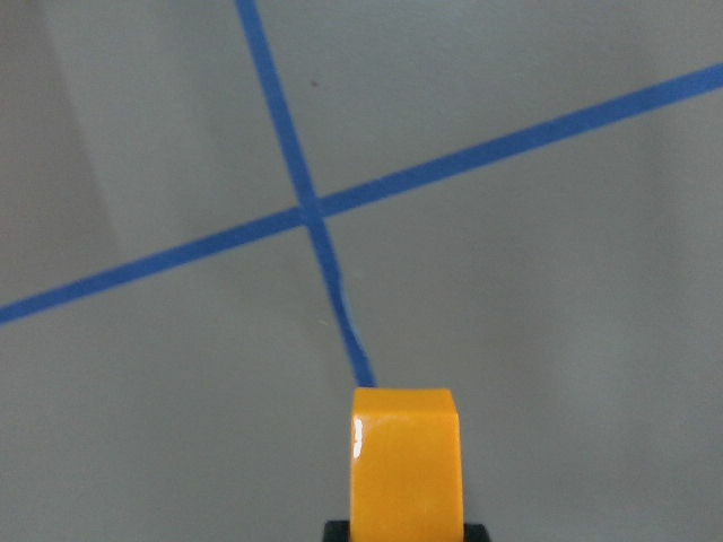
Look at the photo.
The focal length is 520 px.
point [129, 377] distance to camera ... 0.286 metres
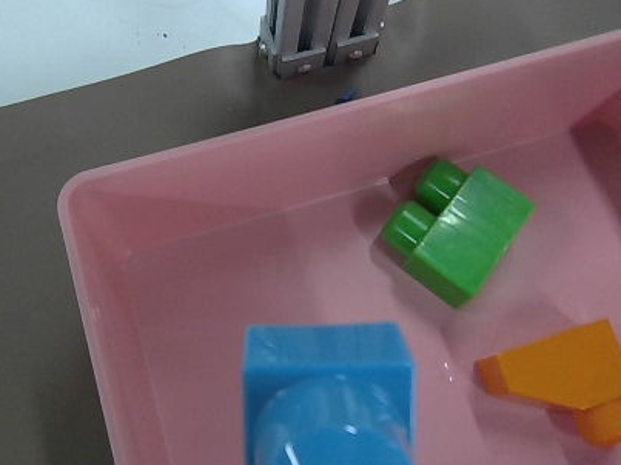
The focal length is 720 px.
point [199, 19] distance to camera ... 0.559 metres
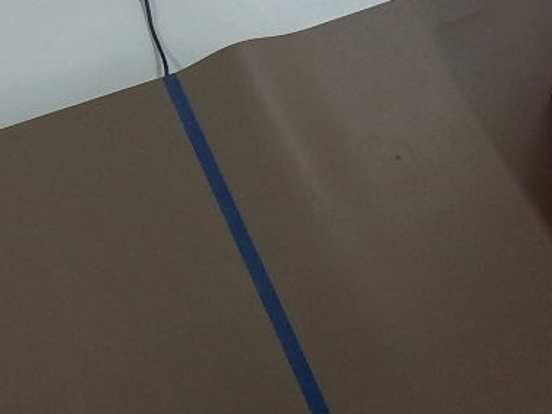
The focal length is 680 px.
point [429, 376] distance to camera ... 0.414 metres
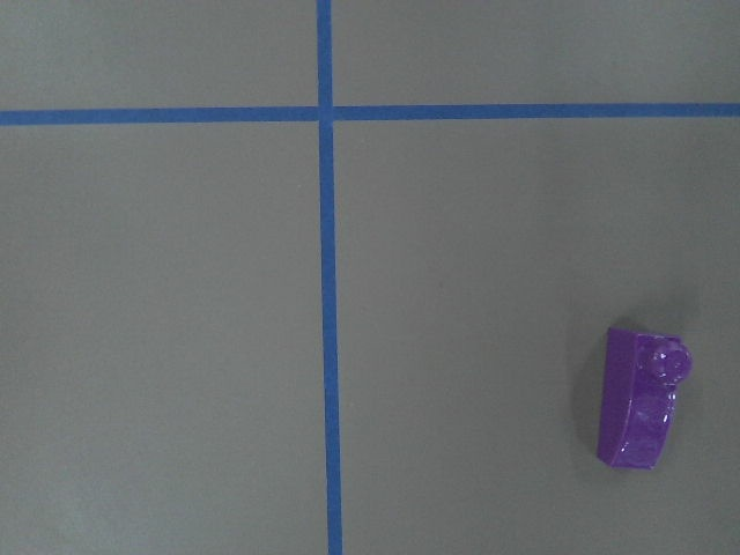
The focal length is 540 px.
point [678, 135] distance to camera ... 0.381 metres
